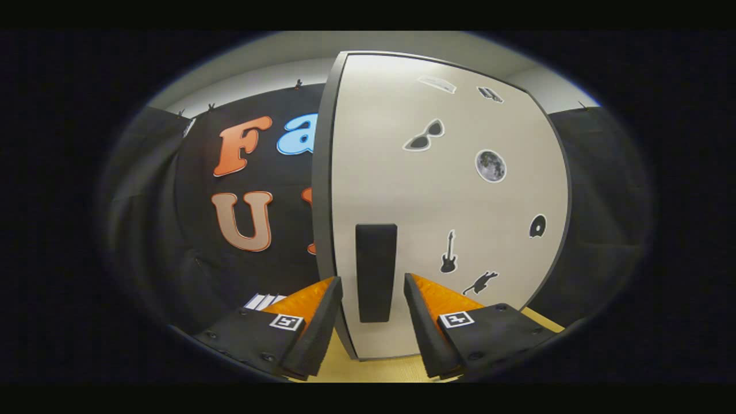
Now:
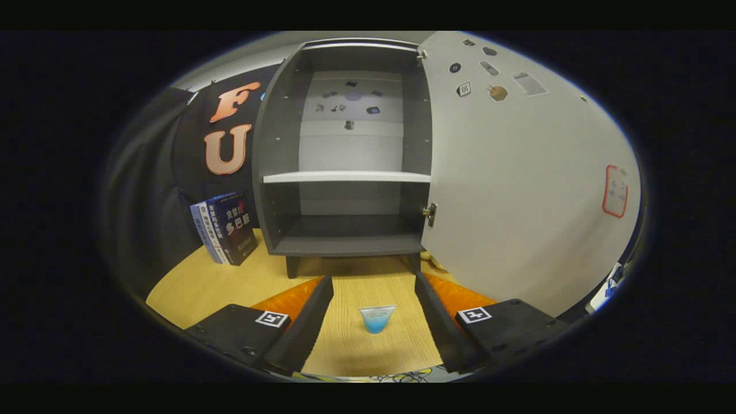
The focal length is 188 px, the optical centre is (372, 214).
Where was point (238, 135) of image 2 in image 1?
[257, 206]
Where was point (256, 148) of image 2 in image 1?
hidden
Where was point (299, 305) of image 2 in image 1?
on the gripper
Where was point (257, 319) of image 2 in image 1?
on the gripper
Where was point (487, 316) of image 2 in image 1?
on the gripper
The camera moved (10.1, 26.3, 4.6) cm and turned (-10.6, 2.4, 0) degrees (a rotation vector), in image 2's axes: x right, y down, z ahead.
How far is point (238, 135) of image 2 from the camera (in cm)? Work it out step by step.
Same point in image 1: (257, 206)
Lens distortion: too large to triangulate
Estimated depth ≈ 66.2 cm
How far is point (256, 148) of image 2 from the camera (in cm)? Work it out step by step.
Same point in image 1: hidden, so can't triangulate
Estimated depth ≈ 30.1 cm
